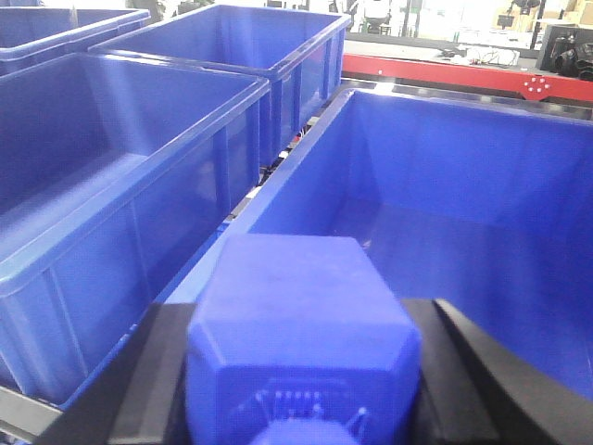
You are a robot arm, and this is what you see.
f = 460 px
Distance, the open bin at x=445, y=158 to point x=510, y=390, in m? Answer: 0.584 m.
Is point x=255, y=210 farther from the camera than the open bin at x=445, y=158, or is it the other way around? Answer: The open bin at x=445, y=158.
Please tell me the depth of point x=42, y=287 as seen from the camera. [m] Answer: 0.348 m.
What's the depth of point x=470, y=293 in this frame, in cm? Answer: 53.7 cm.
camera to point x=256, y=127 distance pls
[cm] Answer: 64.5 cm.
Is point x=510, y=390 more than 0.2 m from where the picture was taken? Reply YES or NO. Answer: NO.
